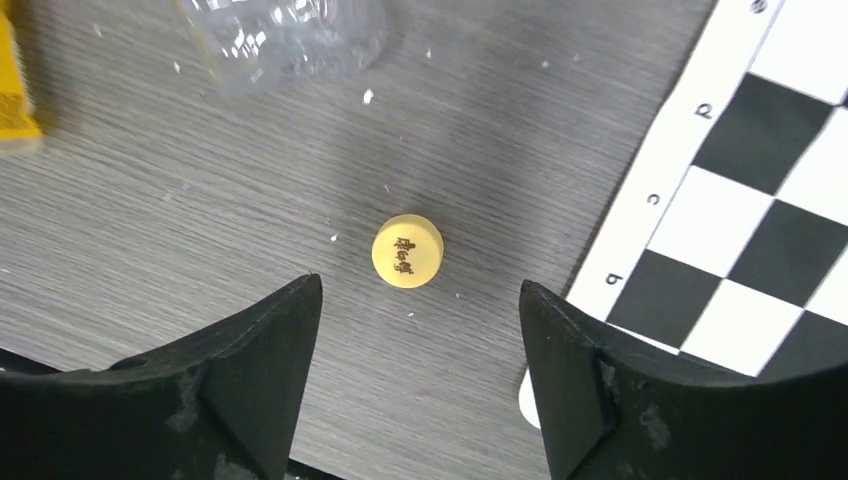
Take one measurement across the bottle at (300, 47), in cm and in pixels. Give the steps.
True span ~ 6.1 cm
Endpoints: (200, 47), (382, 47)
Span in the image = 382 - 200 = 182 px
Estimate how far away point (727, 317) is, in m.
0.19
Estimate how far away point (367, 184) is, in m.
0.18
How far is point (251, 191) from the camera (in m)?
0.19
